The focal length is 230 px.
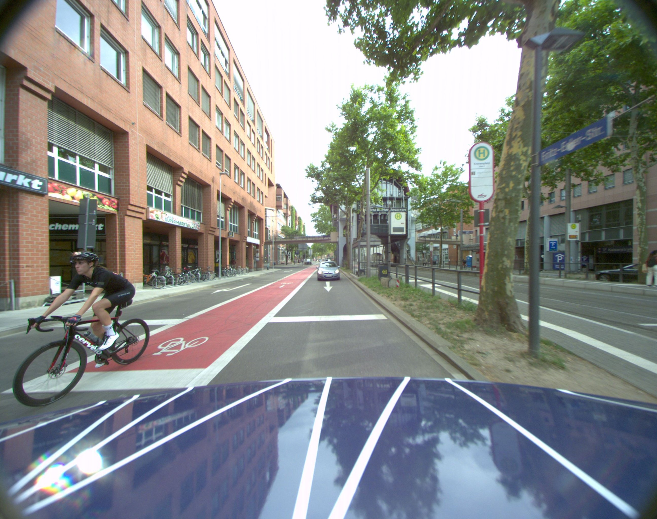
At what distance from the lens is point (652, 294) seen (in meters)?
8.97

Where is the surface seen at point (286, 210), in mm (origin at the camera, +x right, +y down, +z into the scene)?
(-13251, -15871, 70967)

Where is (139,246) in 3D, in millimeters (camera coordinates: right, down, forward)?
(-9481, -772, 11459)

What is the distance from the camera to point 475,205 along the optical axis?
17.1 ft

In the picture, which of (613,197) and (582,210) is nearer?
(613,197)

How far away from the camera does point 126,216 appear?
35.1 ft

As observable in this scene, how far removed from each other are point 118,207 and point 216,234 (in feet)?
31.1

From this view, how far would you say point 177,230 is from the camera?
14768mm

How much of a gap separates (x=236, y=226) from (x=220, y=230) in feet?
21.8

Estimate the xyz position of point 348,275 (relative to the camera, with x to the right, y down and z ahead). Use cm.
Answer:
(168, 121, 2041)

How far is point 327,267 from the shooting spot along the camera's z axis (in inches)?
747

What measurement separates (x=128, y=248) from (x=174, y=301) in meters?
3.73

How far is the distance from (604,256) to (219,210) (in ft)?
137

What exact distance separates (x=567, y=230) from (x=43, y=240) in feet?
82.6

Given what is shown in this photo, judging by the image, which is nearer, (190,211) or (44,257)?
(44,257)

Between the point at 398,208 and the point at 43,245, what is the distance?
3760 centimetres

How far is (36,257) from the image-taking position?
7.45m

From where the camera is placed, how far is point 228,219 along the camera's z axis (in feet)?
73.5

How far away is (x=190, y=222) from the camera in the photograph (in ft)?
52.2

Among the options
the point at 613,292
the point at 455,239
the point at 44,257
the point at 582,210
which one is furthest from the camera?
the point at 455,239

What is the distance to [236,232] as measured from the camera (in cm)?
2478

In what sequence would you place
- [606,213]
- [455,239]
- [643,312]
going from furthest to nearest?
1. [455,239]
2. [606,213]
3. [643,312]

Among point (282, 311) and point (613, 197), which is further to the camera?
point (613, 197)
